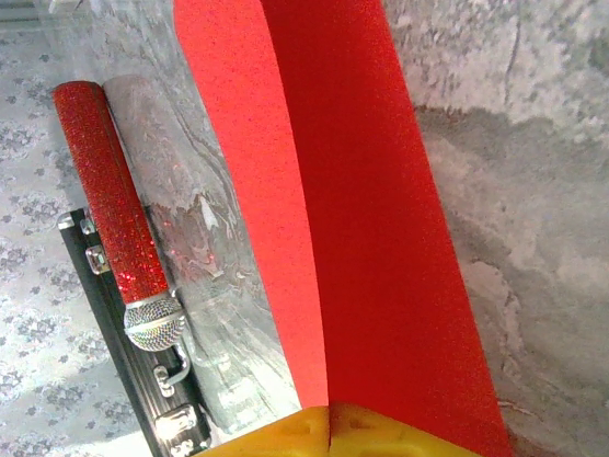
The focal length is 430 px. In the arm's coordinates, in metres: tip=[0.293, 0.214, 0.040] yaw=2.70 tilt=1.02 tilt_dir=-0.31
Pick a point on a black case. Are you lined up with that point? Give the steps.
Black case: at (138, 362)
Where the gripper would land if lowered vertically: (363, 407)
Offset right in the picture ≈ -0.331 m
Offset up in the picture ≈ -0.242 m (as if seen from straight overhead; perspective puts the point's pixel above the landing spot)
Picture right, in the arm's axes = (cos(yaw), sin(yaw)) = (cos(2.70), sin(2.70)) = (-0.904, 0.427)
Picture up, in the arm's axes = (-sin(yaw), cos(yaw)) = (-0.427, -0.904)
Move = offset right * picture right + offset up * picture up = -0.331 * (-0.904, 0.427) + (-0.242) * (-0.427, -0.904) = (0.403, 0.077) m
Target = tip + move = (0.293, 0.214) + (0.403, 0.077) = (0.696, 0.291) m
Length of the move = sqrt(0.403^2 + 0.077^2) = 0.410 m
Lined up (within 0.02 m)? 0.410 >= 0.02, so no
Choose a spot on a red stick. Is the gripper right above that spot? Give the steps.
Red stick: at (107, 214)
Where the gripper would land if lowered vertically: (363, 407)
Offset right in the picture ≈ -0.314 m
Offset up in the picture ≈ -0.068 m (as if seen from straight overhead; perspective puts the point's pixel above the landing spot)
Picture right, in the arm's axes = (cos(yaw), sin(yaw)) = (cos(2.70), sin(2.70)) = (-0.904, 0.427)
Picture up, in the arm's axes = (-sin(yaw), cos(yaw)) = (-0.427, -0.904)
Move = offset right * picture right + offset up * picture up = -0.314 * (-0.904, 0.427) + (-0.068) * (-0.427, -0.904) = (0.313, -0.073) m
Target = tip + move = (0.293, 0.214) + (0.313, -0.073) = (0.606, 0.141) m
Length of the move = sqrt(0.313^2 + (-0.073)^2) = 0.321 m
Lined up (within 0.02 m)? 0.321 >= 0.02, so no
